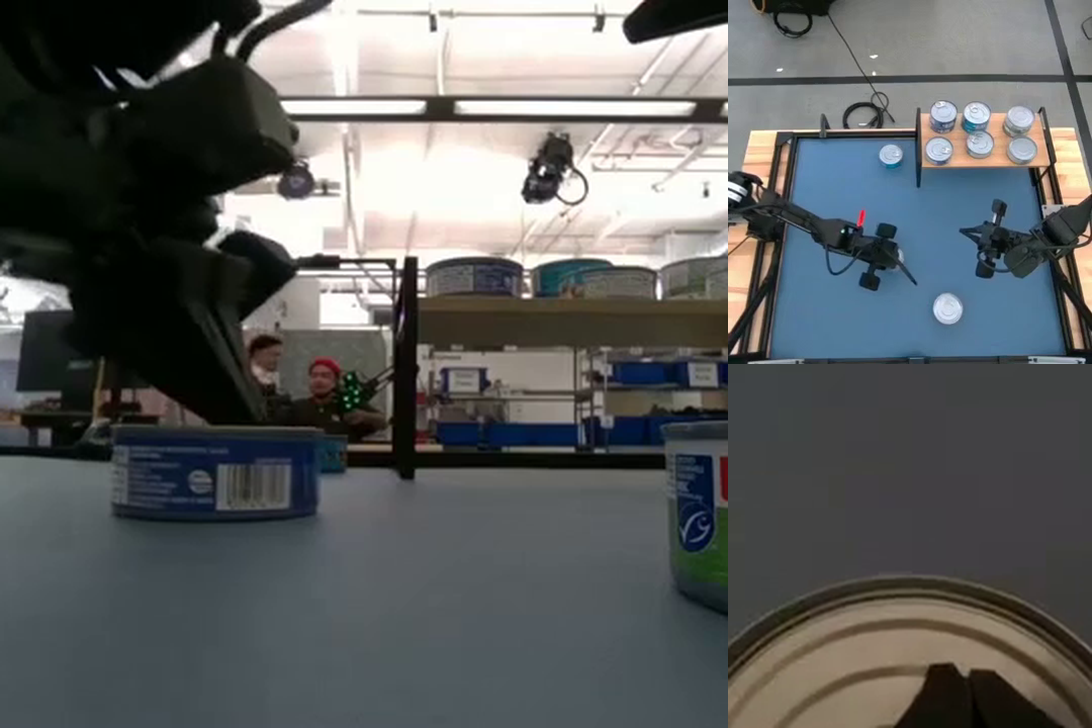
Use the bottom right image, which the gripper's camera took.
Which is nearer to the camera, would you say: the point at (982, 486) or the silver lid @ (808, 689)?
the silver lid @ (808, 689)

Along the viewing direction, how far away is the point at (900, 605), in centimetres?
12.1 cm

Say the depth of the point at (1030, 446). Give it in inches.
6.0 in

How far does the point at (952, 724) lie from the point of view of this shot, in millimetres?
83 mm

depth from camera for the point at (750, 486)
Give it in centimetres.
15.9 cm

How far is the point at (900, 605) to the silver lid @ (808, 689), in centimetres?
2.2 cm

